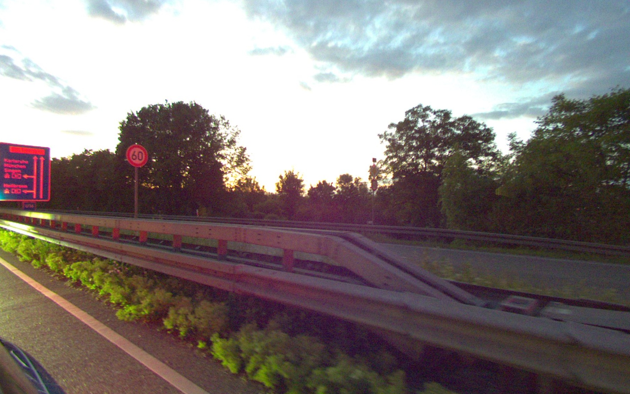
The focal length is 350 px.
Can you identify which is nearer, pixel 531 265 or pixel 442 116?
pixel 531 265

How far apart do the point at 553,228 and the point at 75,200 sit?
66.3m

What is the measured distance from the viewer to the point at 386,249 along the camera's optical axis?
1374 centimetres

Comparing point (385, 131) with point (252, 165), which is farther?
point (252, 165)

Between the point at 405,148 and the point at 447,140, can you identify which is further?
the point at 405,148

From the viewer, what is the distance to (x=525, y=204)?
635 inches

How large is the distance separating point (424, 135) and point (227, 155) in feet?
60.2

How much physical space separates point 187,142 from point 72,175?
1328 inches

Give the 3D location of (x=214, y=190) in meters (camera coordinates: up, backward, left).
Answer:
(0.64, -35.31, 10.03)

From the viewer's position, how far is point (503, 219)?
1667 cm

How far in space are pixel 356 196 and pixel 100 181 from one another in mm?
32983

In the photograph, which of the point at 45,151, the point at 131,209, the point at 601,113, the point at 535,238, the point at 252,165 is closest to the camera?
the point at 601,113

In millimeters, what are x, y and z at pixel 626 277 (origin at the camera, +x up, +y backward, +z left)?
(-1840, -8325, -7308)

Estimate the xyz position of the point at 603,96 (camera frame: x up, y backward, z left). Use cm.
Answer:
(388, -1406, -1148)

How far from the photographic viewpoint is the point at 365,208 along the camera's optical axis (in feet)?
122

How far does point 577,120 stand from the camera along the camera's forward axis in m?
13.8

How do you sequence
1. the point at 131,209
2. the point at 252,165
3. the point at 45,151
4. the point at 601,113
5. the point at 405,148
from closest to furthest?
the point at 601,113 < the point at 45,151 < the point at 405,148 < the point at 252,165 < the point at 131,209

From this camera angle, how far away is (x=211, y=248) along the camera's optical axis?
29.3ft

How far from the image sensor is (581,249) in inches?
467

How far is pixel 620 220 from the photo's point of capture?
46.4 feet

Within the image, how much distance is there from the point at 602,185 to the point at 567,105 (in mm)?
3726

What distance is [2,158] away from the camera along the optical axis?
793 inches

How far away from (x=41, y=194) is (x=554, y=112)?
93.7 ft
